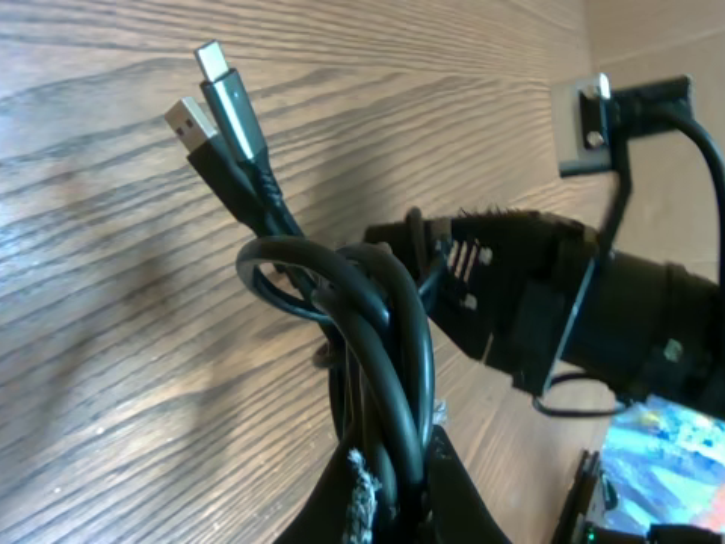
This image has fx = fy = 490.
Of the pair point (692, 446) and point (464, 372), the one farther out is point (692, 446).
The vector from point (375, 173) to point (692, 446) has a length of 104cm.
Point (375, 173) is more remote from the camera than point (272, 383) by 7cm.
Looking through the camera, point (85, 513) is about 17cm away.
